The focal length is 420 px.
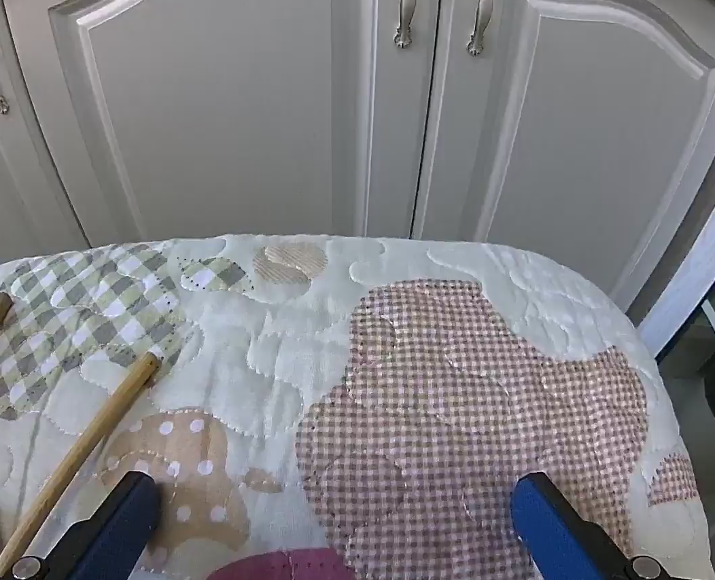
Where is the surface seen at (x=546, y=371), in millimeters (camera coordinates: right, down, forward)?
(66, 26, 133)

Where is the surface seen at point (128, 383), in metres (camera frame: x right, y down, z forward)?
(-0.074, 0.028, 0.118)

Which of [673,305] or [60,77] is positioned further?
[673,305]

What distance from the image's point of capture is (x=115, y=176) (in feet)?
1.452

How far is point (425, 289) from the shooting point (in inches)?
6.16

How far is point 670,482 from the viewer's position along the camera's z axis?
0.102 metres

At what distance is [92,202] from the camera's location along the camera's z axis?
462 millimetres

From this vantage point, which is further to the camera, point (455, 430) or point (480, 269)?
point (480, 269)

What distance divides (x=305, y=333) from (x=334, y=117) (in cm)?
35.1

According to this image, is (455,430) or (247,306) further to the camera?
(247,306)

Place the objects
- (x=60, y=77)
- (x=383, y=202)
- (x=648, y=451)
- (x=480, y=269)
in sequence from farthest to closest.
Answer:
(x=383, y=202)
(x=60, y=77)
(x=480, y=269)
(x=648, y=451)

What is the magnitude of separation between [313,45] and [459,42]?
14.4cm

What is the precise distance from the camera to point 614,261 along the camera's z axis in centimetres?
59.6

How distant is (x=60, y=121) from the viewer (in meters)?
0.371

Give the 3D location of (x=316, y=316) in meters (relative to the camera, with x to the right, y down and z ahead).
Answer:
(-0.014, 0.009, 0.145)

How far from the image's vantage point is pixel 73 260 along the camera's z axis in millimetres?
165

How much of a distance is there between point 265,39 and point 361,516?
0.411 meters

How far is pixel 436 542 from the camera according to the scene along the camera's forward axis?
9.4 centimetres

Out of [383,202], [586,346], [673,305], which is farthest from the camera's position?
[673,305]

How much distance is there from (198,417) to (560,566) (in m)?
0.108

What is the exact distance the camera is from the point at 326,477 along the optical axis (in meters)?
0.106

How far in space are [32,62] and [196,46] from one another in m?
0.196

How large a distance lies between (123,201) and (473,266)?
0.469 meters
